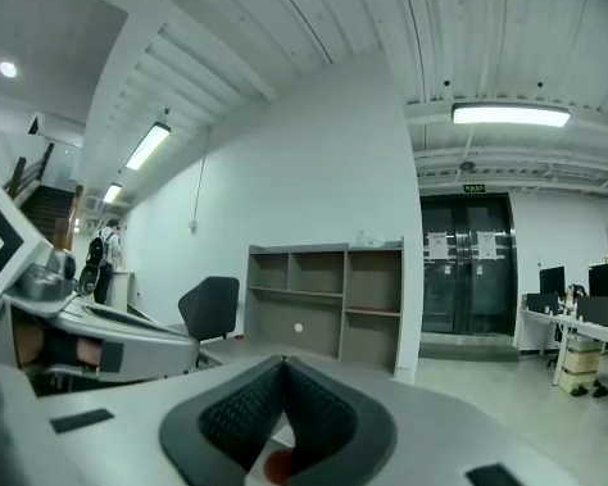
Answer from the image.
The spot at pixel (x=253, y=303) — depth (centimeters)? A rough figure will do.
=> 118 centimetres
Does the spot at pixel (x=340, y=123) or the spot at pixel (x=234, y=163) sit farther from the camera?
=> the spot at pixel (x=234, y=163)
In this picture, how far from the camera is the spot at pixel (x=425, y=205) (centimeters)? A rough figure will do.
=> 331 centimetres
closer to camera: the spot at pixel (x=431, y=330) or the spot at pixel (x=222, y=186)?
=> the spot at pixel (x=222, y=186)
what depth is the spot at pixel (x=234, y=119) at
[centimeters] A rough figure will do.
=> 186 centimetres
